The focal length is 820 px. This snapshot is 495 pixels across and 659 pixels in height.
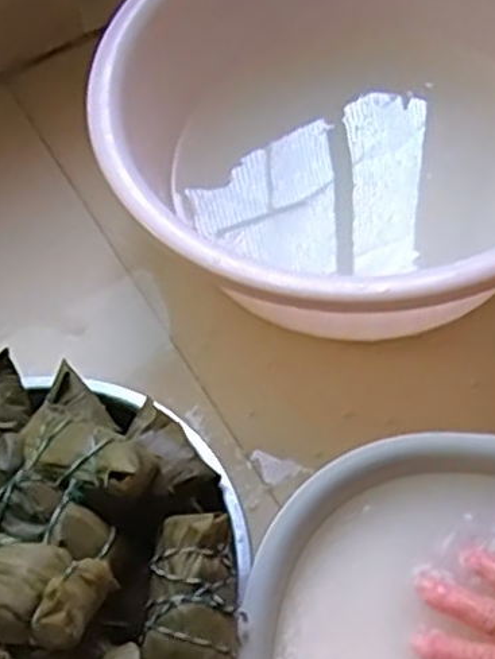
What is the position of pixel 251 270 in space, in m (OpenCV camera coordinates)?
(0.003, -0.036, 0.524)

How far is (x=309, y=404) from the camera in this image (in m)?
0.631

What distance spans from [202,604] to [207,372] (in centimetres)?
25.6

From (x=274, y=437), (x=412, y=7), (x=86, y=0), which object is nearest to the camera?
(x=274, y=437)

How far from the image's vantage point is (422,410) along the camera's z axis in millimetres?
625

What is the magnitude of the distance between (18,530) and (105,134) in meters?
0.299

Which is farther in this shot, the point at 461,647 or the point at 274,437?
the point at 274,437

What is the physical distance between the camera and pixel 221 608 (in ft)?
1.392

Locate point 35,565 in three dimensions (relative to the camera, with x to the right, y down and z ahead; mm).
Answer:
(-97, 108, 374)

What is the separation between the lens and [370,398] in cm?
62.5

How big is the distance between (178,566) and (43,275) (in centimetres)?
76.7

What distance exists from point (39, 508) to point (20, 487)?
1.5cm

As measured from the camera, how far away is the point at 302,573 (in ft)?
1.574

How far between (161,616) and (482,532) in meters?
0.198

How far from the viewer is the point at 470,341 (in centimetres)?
63.8

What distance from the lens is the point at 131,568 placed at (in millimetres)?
460

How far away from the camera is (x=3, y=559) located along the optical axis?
14.83 inches

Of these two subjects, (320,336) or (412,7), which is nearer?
(320,336)

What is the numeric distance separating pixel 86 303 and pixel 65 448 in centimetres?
70.5

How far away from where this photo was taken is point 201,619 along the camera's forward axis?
1.370 ft

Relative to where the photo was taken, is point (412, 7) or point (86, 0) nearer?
point (412, 7)

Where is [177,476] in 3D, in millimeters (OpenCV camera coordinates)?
(-42, 89, 492)

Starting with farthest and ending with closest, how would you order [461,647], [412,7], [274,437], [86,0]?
1. [86,0]
2. [412,7]
3. [274,437]
4. [461,647]
